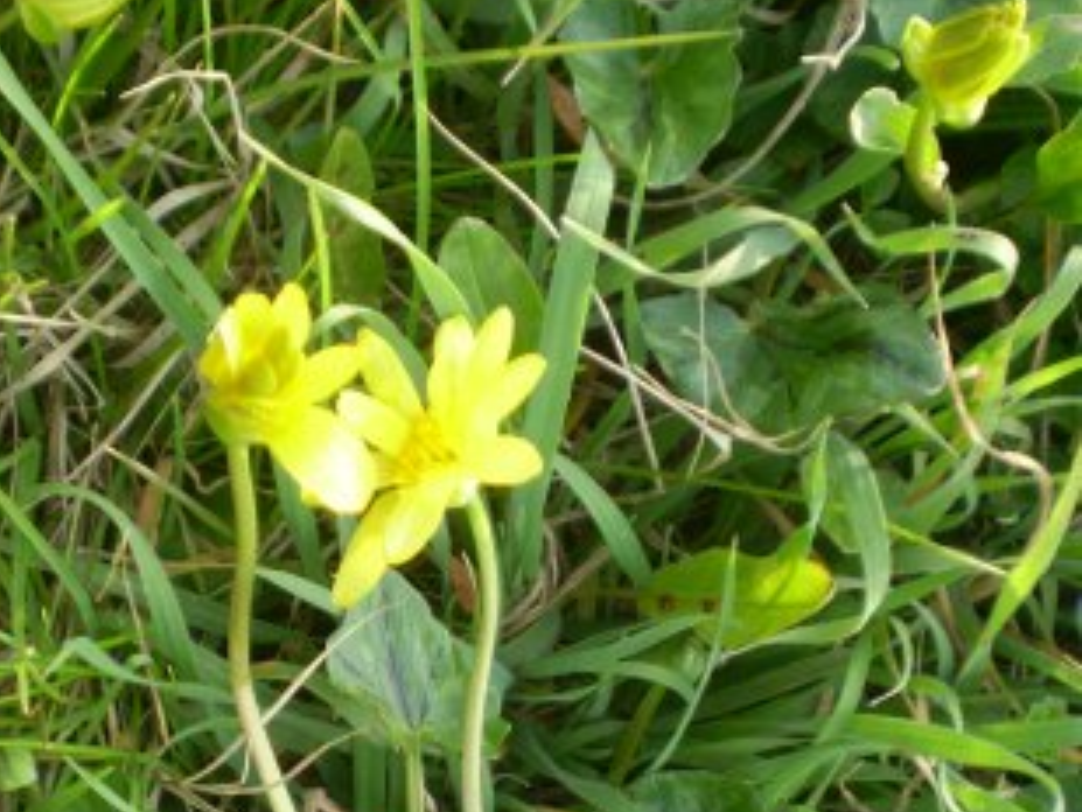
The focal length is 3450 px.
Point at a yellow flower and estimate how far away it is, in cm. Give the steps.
Pixel: (435, 439)
Endpoints: (344, 603), (505, 309)
Size in the image = √((505 − 344)² + (603 − 309)²) = 335 px
Physical size ≈ 3.9 cm
Distance from the camera = focal length × physical size ÷ size in the image = 3450 × 3.9 ÷ 335 = 40.2 cm
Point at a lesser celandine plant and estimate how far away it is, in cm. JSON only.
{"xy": [327, 474], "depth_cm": 39.1}
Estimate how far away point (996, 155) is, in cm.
49.1
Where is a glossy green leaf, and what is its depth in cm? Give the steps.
Pixel: (796, 358)
Endpoints: (653, 344), (943, 372)
Size in the image = √((943 − 653)² + (372 − 344)²) = 291 px
Physical size ≈ 4.0 cm
Distance from the camera = focal length × physical size ÷ size in the image = 3450 × 4.0 ÷ 291 = 47.4 cm
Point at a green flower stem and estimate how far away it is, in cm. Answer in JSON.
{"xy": [278, 775], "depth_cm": 42.4}
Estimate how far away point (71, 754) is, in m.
0.457
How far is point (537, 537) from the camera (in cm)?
46.9
